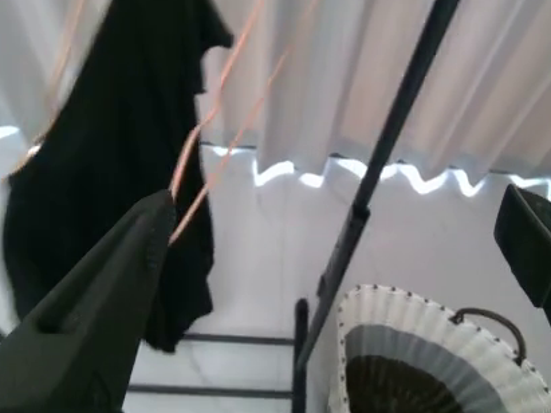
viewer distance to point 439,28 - 0.361 m
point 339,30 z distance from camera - 1.061 m
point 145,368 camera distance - 1.140 m
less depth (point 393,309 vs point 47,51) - Point 393,309
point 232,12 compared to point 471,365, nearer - Point 471,365
